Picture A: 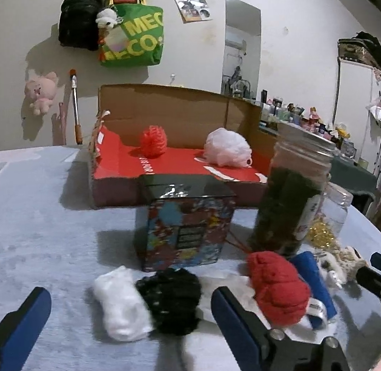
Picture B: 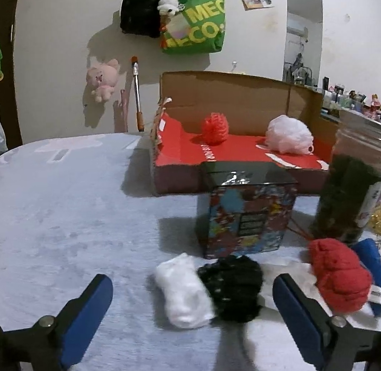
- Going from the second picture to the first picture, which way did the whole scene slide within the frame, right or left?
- left
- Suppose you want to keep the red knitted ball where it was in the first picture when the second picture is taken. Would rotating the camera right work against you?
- no
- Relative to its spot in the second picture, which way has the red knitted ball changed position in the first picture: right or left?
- left
